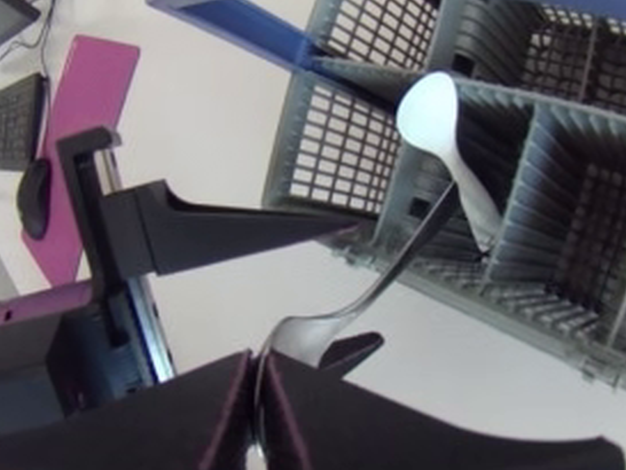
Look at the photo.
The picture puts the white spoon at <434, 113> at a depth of 182mm.
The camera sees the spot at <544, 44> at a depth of 247mm.
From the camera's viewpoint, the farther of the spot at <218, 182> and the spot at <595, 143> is the spot at <218, 182>.
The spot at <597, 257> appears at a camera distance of 240mm.
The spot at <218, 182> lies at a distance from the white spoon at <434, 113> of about 293mm.
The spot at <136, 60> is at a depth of 571mm.
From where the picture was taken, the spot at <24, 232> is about 775mm away.
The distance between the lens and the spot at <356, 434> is 63mm.
